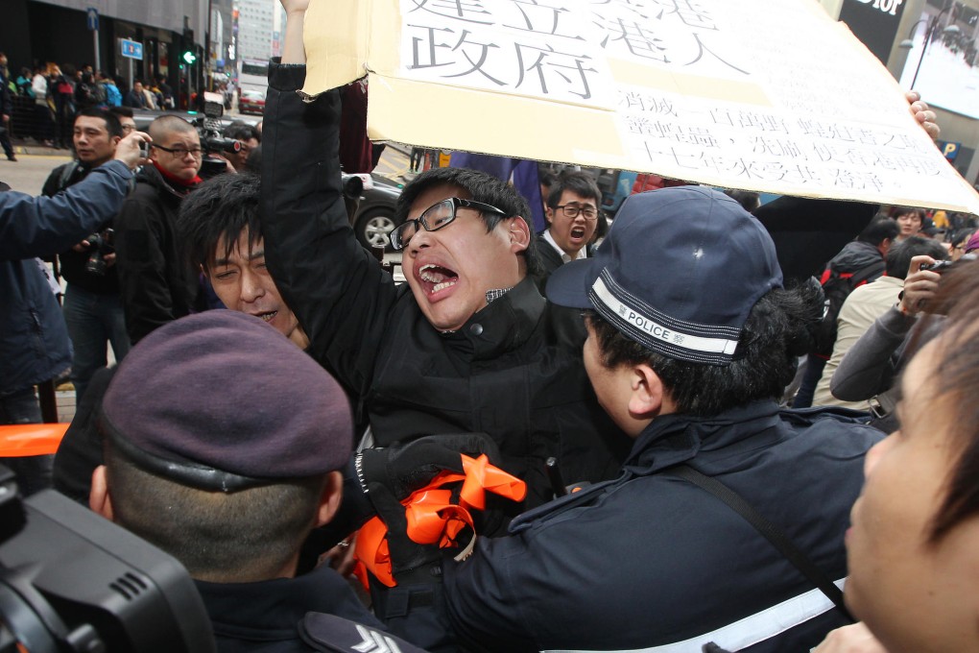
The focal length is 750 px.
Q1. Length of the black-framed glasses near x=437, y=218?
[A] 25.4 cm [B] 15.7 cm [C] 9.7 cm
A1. [B] 15.7 cm

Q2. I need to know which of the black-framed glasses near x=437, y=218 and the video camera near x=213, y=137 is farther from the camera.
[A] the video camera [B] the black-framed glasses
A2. [A] the video camera

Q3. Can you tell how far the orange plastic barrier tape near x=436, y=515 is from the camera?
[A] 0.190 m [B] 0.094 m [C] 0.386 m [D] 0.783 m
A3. [D] 0.783 m

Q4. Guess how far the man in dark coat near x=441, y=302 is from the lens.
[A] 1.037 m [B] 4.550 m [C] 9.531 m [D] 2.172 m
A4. [A] 1.037 m

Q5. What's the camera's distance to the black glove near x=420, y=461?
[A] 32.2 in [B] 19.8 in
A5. [A] 32.2 in

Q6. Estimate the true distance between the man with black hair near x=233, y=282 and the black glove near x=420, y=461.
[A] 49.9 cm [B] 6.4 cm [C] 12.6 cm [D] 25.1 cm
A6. [A] 49.9 cm

